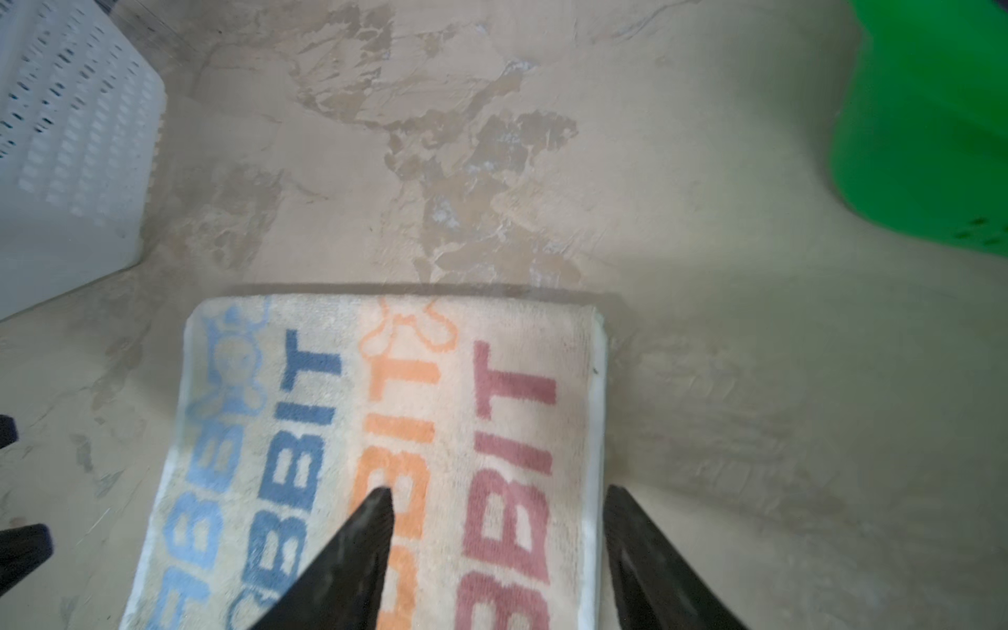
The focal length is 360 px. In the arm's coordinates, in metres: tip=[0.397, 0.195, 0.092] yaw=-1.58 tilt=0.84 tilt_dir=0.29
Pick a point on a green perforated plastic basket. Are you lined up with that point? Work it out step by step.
Green perforated plastic basket: pixel (919, 163)
Spot straight below the gripper: (542, 482)
Gap right in the image ≈ 0.123 m
Gap up in the image ≈ 0.086 m
Image right, in the arm's axes = (cos(yaw), sin(yaw)) = (cos(-1.58), sin(-1.58)) = (-0.009, -1.000)
Image up, in the arm's axes = (-sin(yaw), cos(yaw)) = (1.000, -0.009)
Move = gap right × image right + gap up × image up = 0.123 × (-0.009, -1.000) + 0.086 × (1.000, -0.009) = (0.085, -0.124) m
New position = tip + move = (0.397, 0.195) + (0.085, -0.124) = (0.482, 0.071) m
Distance to move = √(0.085² + (-0.124)²) = 0.150 m
Lined up (within 0.02 m)? 0.150 ≥ 0.02, so no
